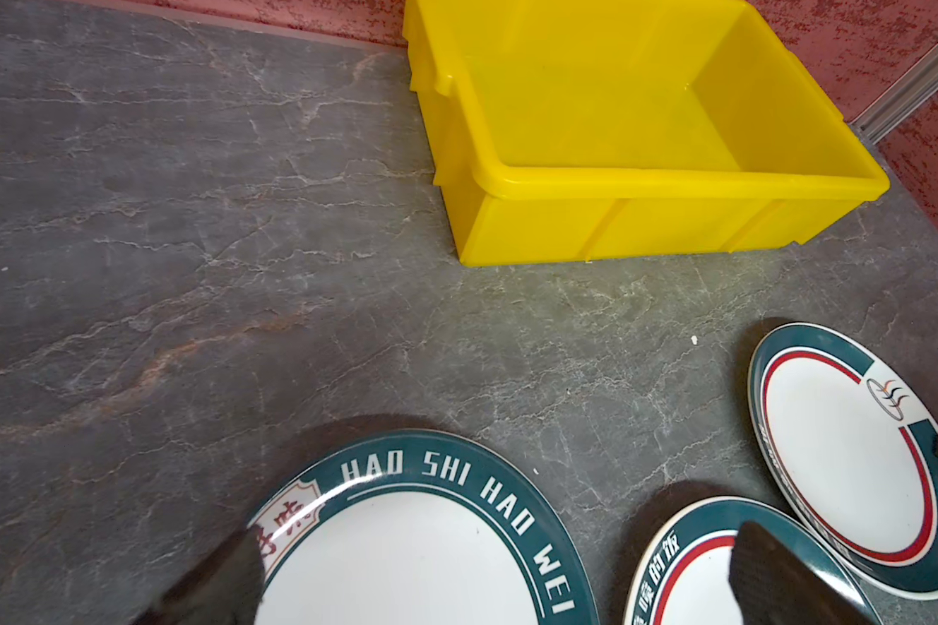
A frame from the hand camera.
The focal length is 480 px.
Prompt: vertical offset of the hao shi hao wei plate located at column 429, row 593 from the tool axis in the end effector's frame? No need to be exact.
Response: Down 139 mm.

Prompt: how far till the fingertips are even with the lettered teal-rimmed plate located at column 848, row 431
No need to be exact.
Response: 215 mm.

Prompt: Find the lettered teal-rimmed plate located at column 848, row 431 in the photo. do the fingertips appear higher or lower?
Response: Lower.

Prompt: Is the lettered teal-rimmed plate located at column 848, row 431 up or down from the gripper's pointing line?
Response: Down.

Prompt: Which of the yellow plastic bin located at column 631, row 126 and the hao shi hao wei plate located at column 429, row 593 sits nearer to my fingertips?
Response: The hao shi hao wei plate.

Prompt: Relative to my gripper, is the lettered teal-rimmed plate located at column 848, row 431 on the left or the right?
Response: Right.

